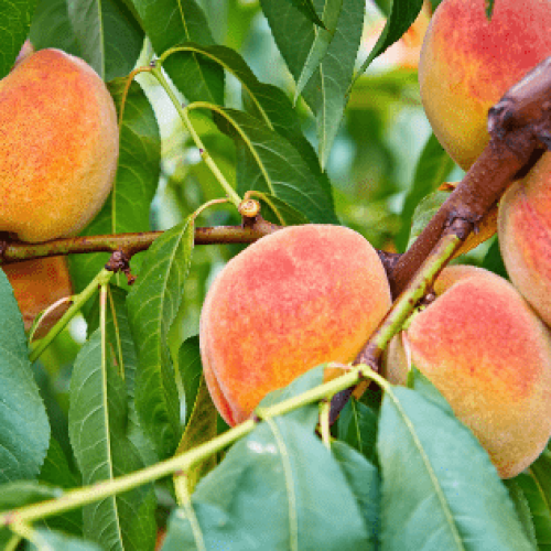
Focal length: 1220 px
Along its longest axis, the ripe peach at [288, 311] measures 73 millimetres.
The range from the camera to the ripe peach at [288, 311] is 410 millimetres.
